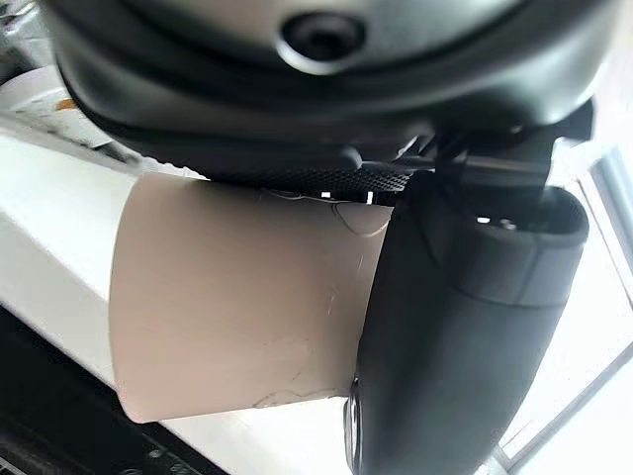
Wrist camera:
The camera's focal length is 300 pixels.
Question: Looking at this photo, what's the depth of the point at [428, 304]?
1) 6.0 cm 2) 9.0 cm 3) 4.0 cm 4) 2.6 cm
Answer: 1)

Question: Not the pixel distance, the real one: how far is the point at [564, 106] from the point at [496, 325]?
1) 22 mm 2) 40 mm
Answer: 2)

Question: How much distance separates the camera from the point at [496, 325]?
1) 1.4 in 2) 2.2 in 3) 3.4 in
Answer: 2)

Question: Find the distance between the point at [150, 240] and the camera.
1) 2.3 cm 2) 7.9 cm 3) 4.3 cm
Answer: 2)

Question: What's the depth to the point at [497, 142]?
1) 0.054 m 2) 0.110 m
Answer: 1)

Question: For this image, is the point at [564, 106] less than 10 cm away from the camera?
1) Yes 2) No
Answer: 1)

